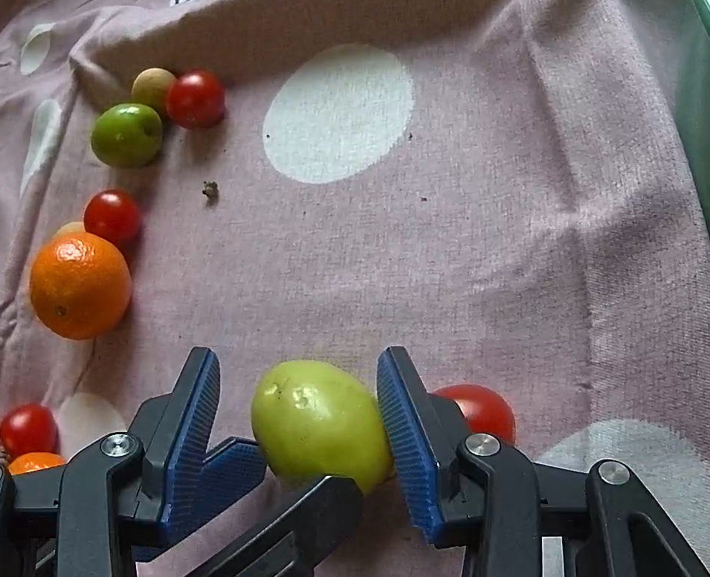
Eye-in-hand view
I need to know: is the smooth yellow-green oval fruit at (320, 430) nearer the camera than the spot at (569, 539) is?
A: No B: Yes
A
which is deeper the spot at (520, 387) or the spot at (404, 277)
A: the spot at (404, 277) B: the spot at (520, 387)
A
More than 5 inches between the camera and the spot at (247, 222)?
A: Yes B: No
A
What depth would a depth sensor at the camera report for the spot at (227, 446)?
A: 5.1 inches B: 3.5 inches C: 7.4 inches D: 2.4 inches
A
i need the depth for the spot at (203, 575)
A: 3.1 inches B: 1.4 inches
A
